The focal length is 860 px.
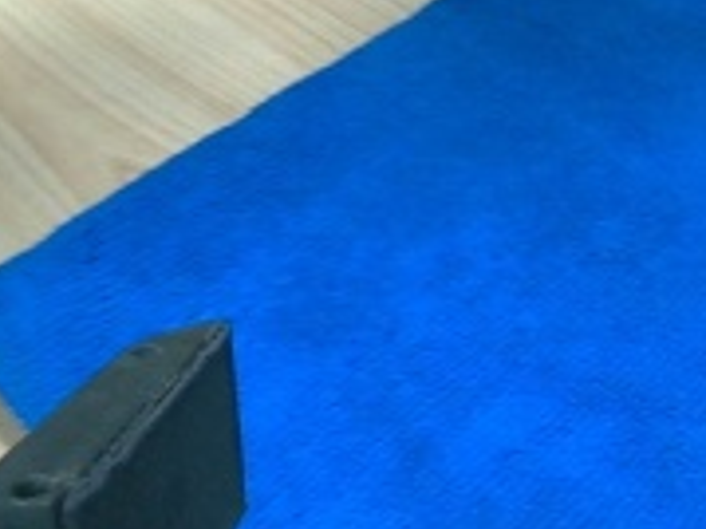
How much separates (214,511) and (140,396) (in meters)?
0.018

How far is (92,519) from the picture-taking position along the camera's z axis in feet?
0.224

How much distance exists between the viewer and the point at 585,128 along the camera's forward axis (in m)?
0.204

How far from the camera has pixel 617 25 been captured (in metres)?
0.228

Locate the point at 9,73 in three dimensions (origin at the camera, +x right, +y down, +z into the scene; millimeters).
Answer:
(-93, -53, 259)

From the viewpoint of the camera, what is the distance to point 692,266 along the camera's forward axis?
174 millimetres

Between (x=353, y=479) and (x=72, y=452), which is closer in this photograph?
(x=72, y=452)

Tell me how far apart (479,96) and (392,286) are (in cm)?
6.1

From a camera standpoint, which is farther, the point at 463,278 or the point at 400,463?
the point at 463,278

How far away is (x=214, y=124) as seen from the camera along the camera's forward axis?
234mm

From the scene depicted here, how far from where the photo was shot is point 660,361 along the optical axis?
16.1 cm

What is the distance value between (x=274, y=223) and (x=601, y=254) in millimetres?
73

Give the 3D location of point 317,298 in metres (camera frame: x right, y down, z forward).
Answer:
(-0.007, 0.007, 0.184)

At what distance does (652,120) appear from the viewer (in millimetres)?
204

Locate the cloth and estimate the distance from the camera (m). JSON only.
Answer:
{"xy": [585, 234], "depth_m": 0.184}

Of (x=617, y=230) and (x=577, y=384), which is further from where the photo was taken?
(x=617, y=230)

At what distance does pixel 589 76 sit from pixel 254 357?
111 mm

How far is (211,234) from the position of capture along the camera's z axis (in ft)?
0.651
